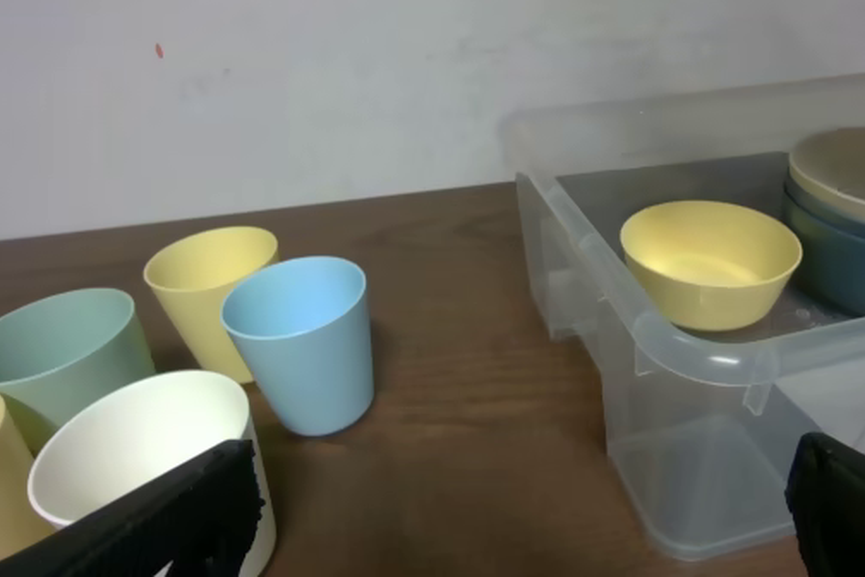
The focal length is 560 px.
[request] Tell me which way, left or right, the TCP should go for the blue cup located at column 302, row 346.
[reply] Left
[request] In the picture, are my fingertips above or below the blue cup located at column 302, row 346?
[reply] Below
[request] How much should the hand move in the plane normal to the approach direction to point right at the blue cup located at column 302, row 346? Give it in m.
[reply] Left: 0.104 m, then down: 0.084 m
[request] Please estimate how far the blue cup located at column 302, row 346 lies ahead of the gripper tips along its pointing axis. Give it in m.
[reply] ~0.161 m
